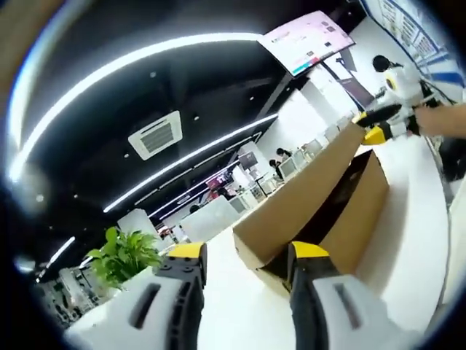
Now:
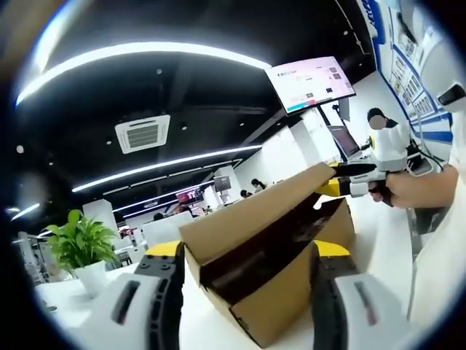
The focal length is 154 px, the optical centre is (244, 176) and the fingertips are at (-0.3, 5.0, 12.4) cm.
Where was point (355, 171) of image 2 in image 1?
[384, 116]
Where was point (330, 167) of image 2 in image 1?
[356, 124]
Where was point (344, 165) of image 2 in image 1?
[371, 113]
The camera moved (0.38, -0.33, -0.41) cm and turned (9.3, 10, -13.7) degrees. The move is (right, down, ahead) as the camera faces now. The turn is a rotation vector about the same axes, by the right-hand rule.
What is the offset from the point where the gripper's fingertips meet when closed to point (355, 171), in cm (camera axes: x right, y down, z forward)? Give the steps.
Match in image 1: (384, 116)
Lens distortion: too large to triangulate
Depth by eye ≈ 25.0 cm
Right of the camera ≈ 22.4 cm
Down from the camera ≈ -1.0 cm
Offset = (right, down, depth) - fingertips = (22.4, -1.0, 25.0) - (-0.3, 5.0, 12.4) = (22.7, -6.0, 12.6) cm
Is that point where the fingertips would close? no
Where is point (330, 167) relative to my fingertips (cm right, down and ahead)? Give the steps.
Match in image 1: (356, 124)
Lens distortion: too large to triangulate
Depth by eye ≈ 28.5 cm
Right of the camera ≈ 18.1 cm
Down from the camera ≈ -1.9 cm
Offset = (right, down, depth) - fingertips = (18.1, -1.9, 28.5) - (-0.3, 5.0, 12.4) = (18.4, -6.9, 16.1) cm
Is that point where the fingertips would close? no
